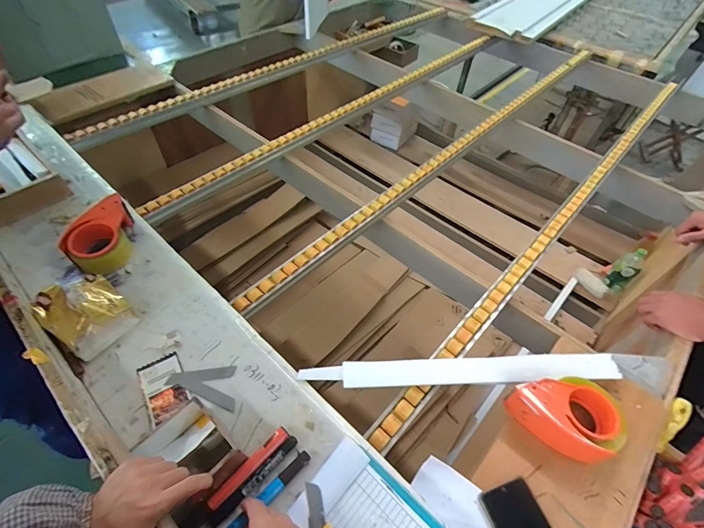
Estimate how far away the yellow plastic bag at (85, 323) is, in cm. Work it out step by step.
Edge pixels: (51, 286), (103, 351)
Actual size ≈ 14.7 cm
Size in pixels = sqrt((103 - 51)^2 + (351 - 286)^2) = 83 px
Focal length ≈ 360 px
Depth = focal length * actual size / size in pixels = 360 * 14.7 / 83 = 63.8 cm
